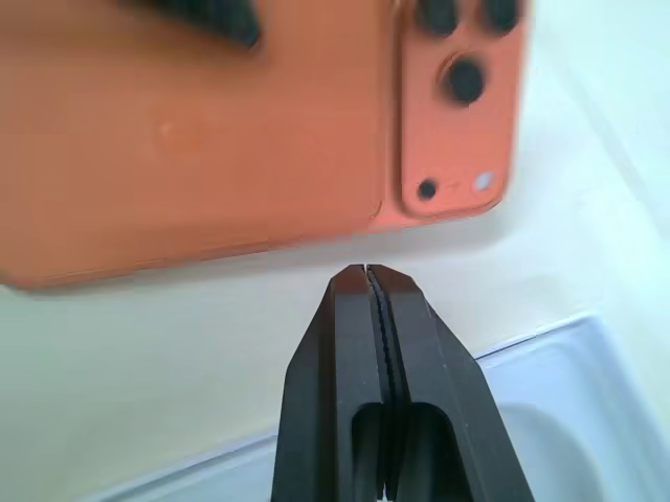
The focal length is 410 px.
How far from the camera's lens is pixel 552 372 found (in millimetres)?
161

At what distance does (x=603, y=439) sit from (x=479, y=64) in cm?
14.5

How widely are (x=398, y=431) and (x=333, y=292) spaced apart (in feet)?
0.090

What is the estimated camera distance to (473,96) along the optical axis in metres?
0.142

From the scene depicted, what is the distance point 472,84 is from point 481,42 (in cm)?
1.3

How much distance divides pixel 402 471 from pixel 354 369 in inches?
0.70

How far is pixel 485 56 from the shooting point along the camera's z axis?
0.139 m

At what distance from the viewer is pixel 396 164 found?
0.143 m

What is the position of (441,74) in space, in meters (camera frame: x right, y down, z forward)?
(0.037, -0.058, 0.135)

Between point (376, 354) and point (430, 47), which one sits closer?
point (376, 354)

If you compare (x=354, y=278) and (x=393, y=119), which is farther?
(x=393, y=119)

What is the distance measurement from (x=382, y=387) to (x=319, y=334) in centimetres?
1.5

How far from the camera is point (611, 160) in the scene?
0.766 feet

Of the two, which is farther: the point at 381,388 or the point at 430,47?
the point at 430,47

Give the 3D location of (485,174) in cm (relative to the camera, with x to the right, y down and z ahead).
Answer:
(5.9, -2.9, 15.7)

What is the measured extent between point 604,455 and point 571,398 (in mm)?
22

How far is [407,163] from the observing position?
5.59 inches

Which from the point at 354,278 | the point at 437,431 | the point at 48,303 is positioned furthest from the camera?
the point at 48,303

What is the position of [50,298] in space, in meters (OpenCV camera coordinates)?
(-0.087, 0.015, 0.128)

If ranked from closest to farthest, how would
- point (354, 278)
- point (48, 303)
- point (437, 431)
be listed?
point (437, 431)
point (354, 278)
point (48, 303)

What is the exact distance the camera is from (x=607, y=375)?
16.7cm

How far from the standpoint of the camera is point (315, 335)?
7.1 centimetres

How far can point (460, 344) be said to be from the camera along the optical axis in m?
0.069
